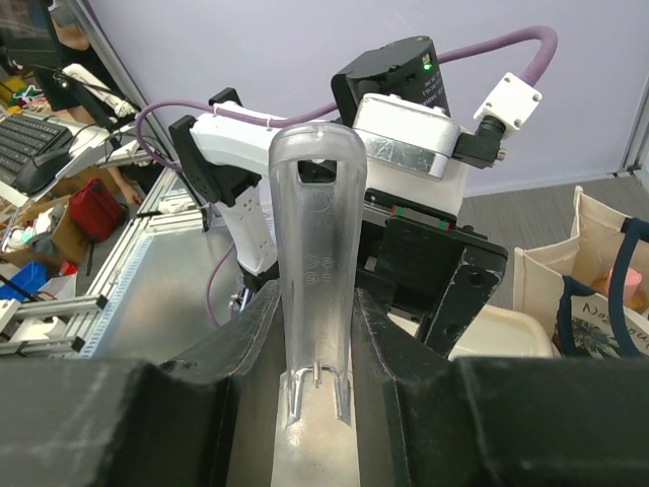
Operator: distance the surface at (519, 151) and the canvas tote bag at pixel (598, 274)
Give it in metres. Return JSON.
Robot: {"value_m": 0.46}
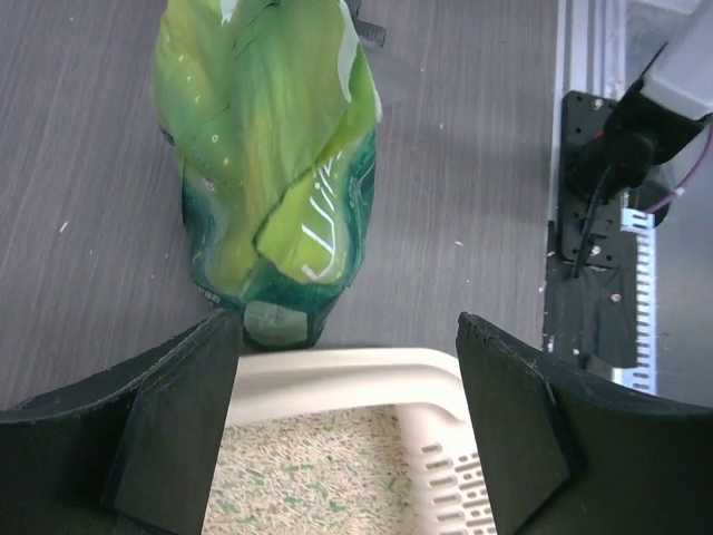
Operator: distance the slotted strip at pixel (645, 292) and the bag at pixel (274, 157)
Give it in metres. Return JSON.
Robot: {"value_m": 0.45}
